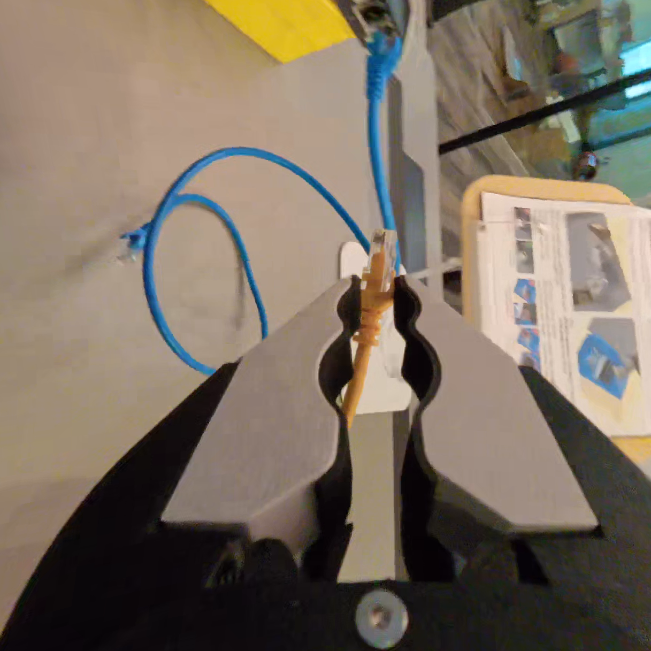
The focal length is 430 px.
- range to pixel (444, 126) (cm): 262.2
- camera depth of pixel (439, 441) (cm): 7.5
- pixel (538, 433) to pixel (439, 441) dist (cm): 1.9
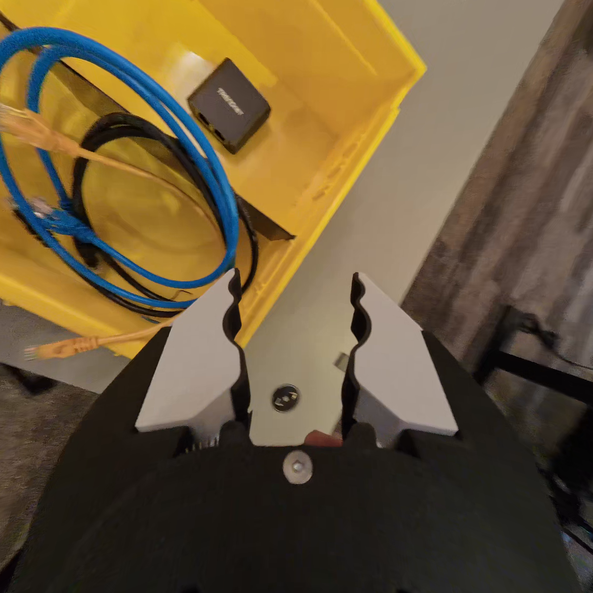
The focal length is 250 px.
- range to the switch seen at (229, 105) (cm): 21.3
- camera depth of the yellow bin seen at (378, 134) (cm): 16.9
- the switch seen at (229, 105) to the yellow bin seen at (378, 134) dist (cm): 13.3
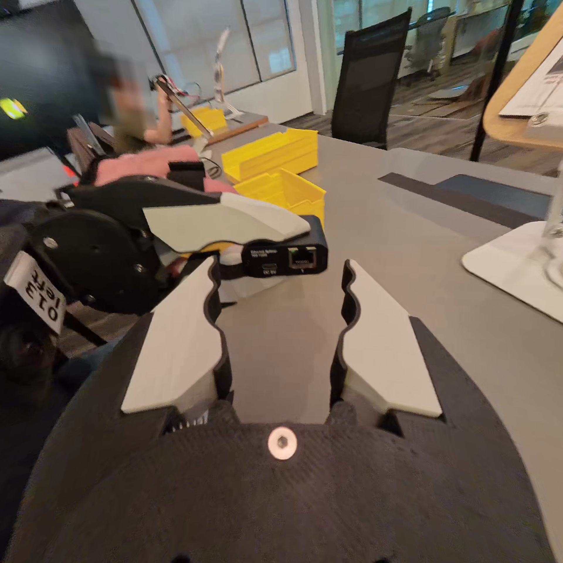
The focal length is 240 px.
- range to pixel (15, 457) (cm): 20.7
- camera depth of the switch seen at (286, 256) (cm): 14.2
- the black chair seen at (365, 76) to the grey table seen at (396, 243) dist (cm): 115.9
